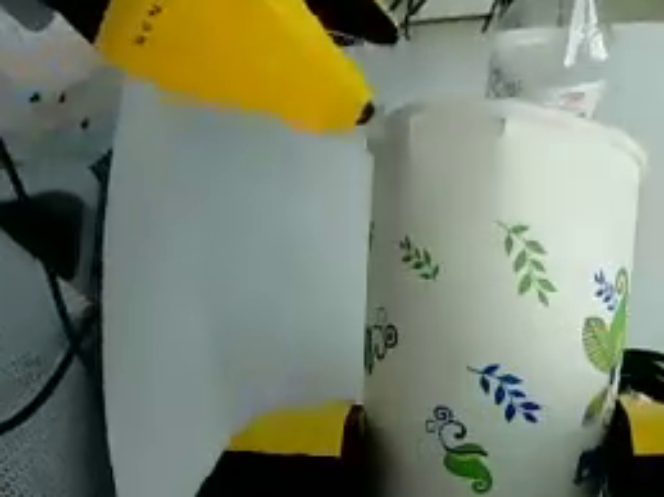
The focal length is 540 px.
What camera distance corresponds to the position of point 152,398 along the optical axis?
0.253 meters

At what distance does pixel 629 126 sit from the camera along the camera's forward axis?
1.212 ft

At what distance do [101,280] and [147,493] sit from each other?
0.131 meters

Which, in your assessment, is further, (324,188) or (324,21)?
(324,188)

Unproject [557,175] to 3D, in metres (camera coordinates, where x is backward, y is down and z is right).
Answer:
(-0.083, -0.012, 0.037)

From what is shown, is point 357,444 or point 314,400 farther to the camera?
point 314,400

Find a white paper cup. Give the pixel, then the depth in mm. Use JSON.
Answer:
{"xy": [501, 318], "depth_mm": 85}

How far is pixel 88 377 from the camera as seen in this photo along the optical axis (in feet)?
0.867

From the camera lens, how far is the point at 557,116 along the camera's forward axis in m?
0.083

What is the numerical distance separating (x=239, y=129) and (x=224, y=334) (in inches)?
6.50

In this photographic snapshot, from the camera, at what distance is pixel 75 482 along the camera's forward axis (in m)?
0.222

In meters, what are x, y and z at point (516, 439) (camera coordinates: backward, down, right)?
(-0.085, 0.034, 0.030)

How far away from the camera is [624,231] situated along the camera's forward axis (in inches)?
3.51

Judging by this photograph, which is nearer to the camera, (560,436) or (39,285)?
(560,436)

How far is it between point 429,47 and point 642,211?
0.239 metres

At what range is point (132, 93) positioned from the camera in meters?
0.418

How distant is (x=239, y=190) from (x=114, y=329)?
0.394 feet

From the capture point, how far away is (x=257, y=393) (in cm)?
25.5
